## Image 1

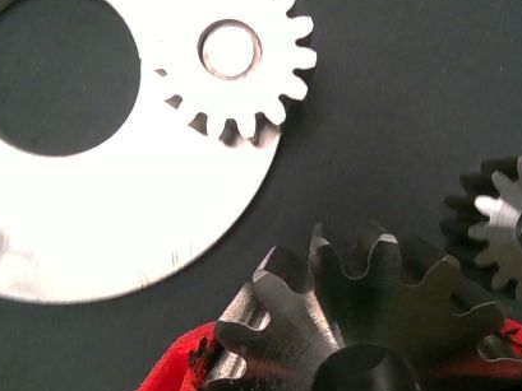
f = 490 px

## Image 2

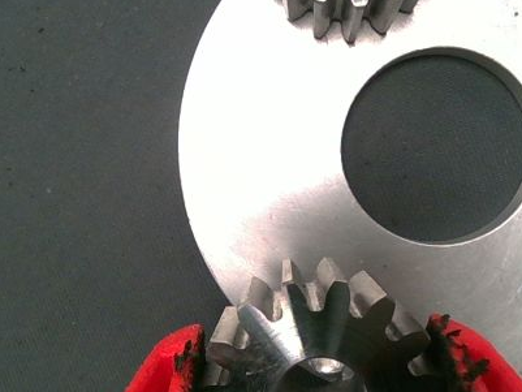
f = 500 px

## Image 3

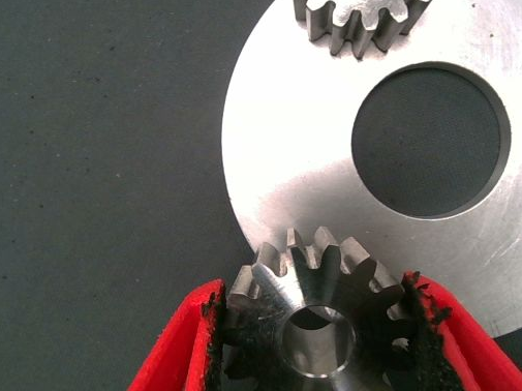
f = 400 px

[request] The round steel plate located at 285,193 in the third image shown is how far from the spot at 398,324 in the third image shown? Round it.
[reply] roughly 0.06 metres
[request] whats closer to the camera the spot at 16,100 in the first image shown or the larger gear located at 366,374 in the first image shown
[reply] the larger gear located at 366,374 in the first image shown
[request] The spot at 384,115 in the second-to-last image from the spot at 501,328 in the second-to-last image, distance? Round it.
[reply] roughly 0.06 metres
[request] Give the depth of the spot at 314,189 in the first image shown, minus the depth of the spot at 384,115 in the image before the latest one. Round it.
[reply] 0.02 metres
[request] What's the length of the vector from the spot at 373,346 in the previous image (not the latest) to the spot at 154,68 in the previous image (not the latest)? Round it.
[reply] roughly 0.10 metres
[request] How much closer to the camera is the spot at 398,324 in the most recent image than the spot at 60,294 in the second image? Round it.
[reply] 0.06 metres
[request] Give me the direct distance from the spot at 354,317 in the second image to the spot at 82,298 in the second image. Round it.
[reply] roughly 0.09 metres
